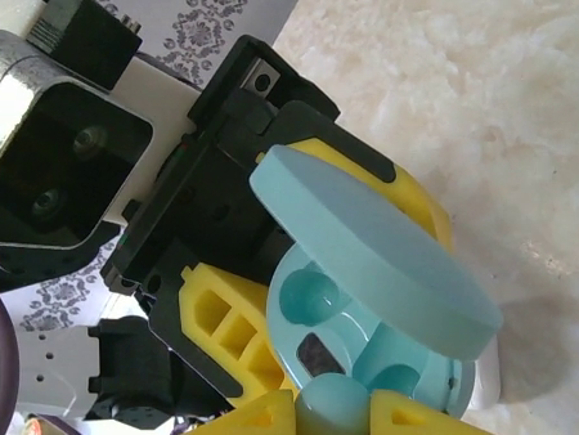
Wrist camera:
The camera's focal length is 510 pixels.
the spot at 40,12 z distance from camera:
11.9 cm
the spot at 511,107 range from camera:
37.6 cm
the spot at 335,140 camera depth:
13.9 cm
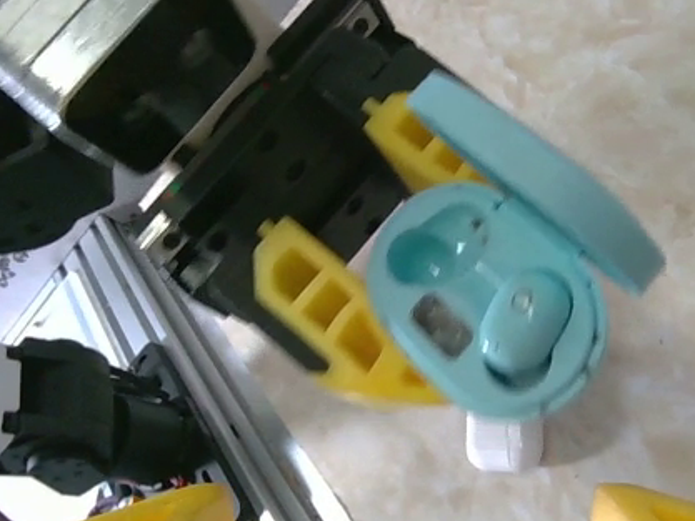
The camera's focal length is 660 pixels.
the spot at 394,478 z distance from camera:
40.5 cm
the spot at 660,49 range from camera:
40.3 cm
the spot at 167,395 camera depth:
54.0 cm
